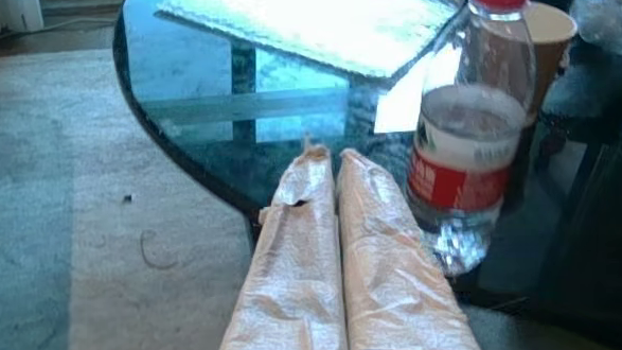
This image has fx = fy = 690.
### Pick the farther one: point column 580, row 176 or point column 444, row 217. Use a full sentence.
Of point column 580, row 176 and point column 444, row 217, the more distant from the viewpoint is point column 580, row 176.

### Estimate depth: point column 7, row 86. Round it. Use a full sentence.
The camera is separated from point column 7, row 86 by 1.49 metres.

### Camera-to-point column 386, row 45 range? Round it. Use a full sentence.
The distance from the camera to point column 386, row 45 is 0.77 metres.

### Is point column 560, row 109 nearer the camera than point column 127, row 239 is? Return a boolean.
True

